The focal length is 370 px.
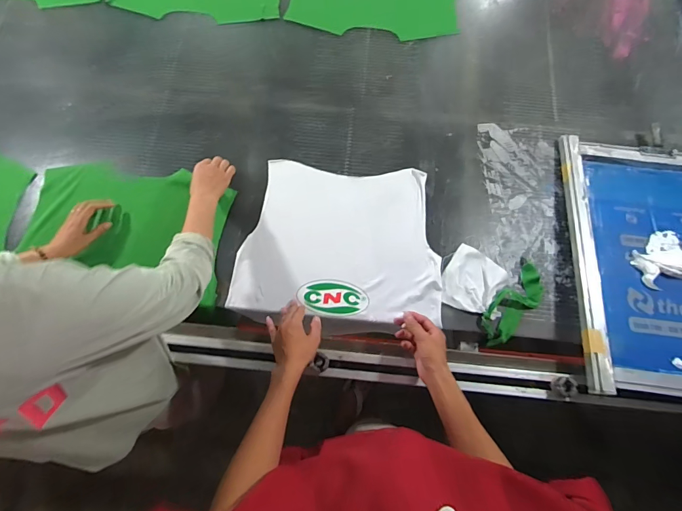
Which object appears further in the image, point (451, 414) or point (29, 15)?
point (29, 15)

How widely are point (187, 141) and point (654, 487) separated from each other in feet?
7.470

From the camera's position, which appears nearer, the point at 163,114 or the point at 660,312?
the point at 660,312

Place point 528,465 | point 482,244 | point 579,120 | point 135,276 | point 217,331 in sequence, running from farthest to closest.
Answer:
1. point 528,465
2. point 579,120
3. point 482,244
4. point 217,331
5. point 135,276

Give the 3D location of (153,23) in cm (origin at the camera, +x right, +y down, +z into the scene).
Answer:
(-52.5, -64.9, 103.9)

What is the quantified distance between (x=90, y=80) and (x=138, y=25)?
0.212 meters

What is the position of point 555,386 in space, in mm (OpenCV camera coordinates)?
(430, 263, 748)

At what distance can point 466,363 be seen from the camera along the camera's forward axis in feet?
2.631

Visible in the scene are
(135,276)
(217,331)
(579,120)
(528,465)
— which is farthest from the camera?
(528,465)

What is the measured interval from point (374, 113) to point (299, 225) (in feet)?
1.159

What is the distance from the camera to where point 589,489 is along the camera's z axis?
0.404m

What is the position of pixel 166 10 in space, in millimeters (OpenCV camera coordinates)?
(-489, -690, 1046)

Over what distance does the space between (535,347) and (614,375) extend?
0.742 metres

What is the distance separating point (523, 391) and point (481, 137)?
599mm

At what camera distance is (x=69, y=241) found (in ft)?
2.476

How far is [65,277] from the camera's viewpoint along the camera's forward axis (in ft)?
1.365

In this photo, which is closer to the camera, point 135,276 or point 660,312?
point 135,276

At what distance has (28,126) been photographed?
2.962ft

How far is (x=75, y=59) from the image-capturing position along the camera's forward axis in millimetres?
1003

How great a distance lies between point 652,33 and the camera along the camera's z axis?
102.1 cm

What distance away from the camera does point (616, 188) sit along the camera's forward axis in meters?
0.897

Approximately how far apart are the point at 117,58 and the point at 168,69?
0.157 meters

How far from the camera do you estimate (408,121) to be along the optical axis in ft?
3.044
